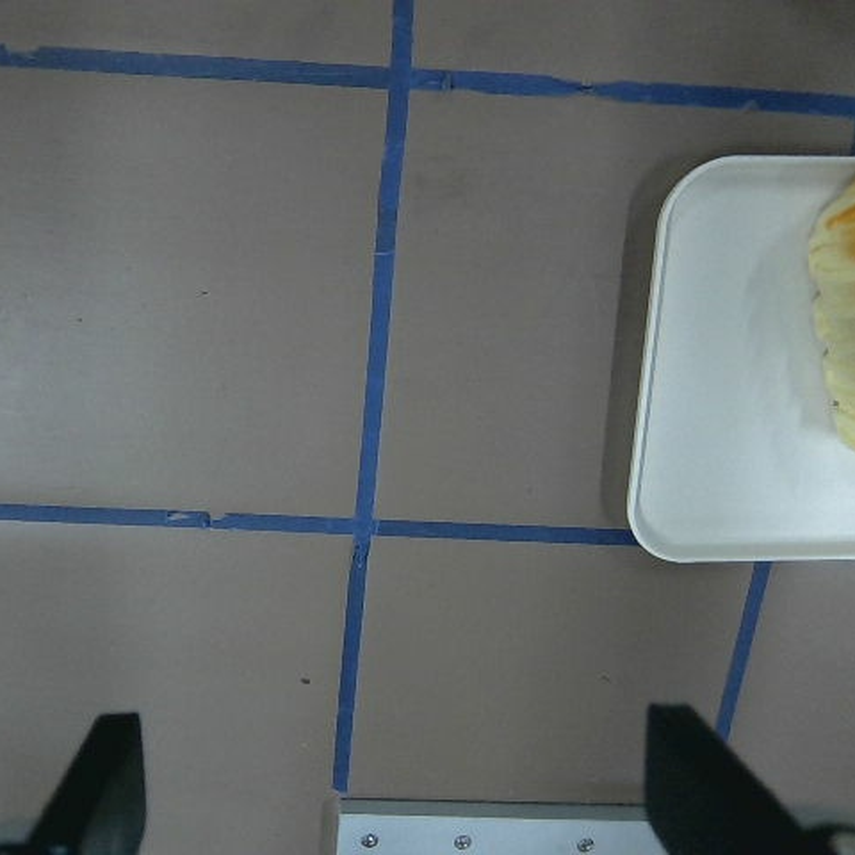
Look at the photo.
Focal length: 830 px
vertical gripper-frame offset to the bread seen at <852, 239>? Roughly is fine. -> Up by 121 mm.
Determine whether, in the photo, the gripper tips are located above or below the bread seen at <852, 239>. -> Below.
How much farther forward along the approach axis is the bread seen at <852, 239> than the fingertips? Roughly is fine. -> 253 mm.
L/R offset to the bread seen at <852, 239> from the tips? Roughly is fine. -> Right by 240 mm.
